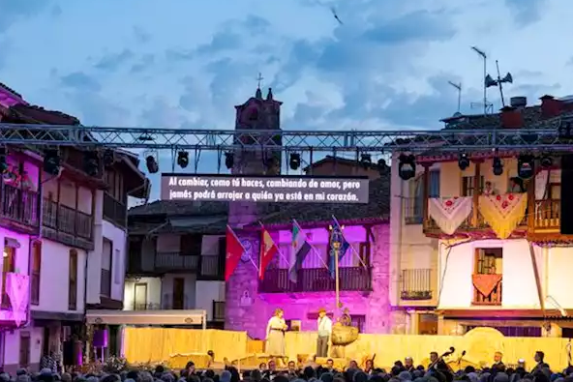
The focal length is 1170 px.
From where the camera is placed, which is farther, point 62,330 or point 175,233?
point 175,233

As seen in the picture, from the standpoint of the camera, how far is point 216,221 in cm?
5994

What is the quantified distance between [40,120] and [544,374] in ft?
92.4

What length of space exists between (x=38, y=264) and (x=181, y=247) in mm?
22238

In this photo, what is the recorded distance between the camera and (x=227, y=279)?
52.2 metres

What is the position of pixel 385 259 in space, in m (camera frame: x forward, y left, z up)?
(46.07, -3.92, -2.71)

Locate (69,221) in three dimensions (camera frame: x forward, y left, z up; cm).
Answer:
(4221, 774, -112)

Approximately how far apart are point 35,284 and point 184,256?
72.1ft

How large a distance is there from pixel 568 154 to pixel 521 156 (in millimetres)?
2273

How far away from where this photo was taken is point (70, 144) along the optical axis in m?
25.5

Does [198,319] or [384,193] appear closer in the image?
[198,319]

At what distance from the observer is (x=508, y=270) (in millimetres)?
42101

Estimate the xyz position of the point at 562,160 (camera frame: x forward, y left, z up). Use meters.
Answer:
(26.15, -6.21, 0.70)

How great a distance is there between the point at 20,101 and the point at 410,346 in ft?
45.5

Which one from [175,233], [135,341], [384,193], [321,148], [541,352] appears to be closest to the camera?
[321,148]

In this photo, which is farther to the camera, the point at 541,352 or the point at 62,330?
the point at 62,330

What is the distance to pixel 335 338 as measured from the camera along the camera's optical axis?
115 feet

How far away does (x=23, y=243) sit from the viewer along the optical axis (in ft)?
123

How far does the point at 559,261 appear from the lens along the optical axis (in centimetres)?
4145

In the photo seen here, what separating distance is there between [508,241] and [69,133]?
19.9 meters

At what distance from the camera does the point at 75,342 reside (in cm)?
4396

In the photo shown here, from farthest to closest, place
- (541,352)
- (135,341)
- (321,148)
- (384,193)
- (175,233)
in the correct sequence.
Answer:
(175,233) > (384,193) > (135,341) > (541,352) > (321,148)

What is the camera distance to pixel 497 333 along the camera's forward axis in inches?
1354
